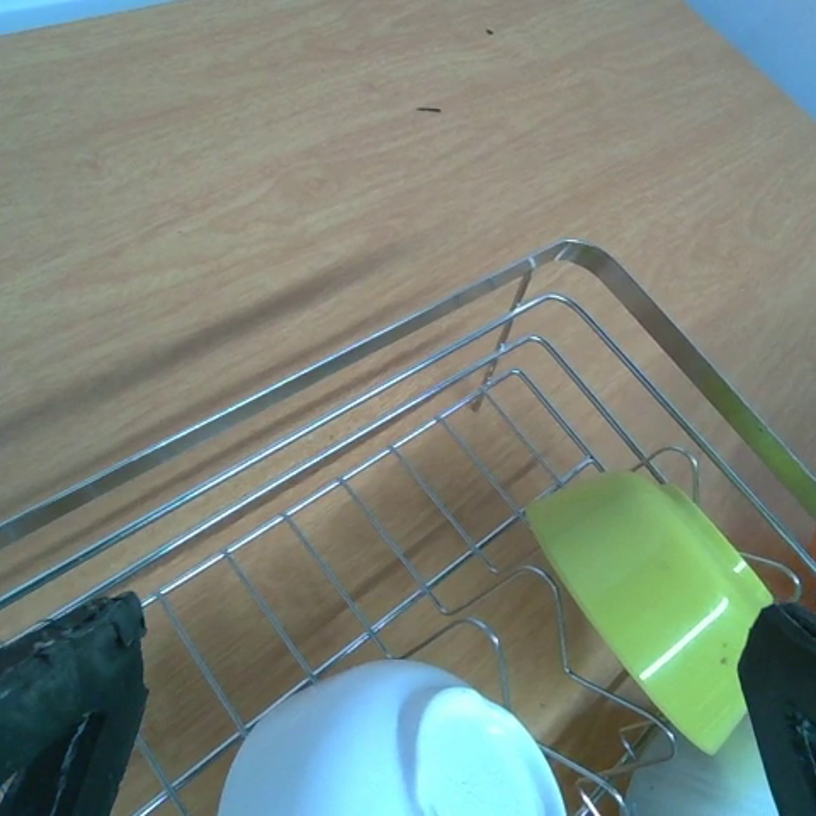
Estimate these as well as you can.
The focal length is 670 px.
From the fingertips, how would one move along the gripper's axes to arrive at the white bowl at column 390, row 738? Use a full sentence. -> The displacement from the fingertips to the white bowl at column 390, row 738 in the end-effector frame is 1.5 cm to the left, 8.6 cm down and 4.9 cm forward.
Which is more near to the fingers, the dish rack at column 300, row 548 or the yellow-green bowl at column 655, row 577? Use a full sentence. -> Measured against the dish rack and the yellow-green bowl at column 655, row 577, the gripper tips sit closer to the yellow-green bowl.
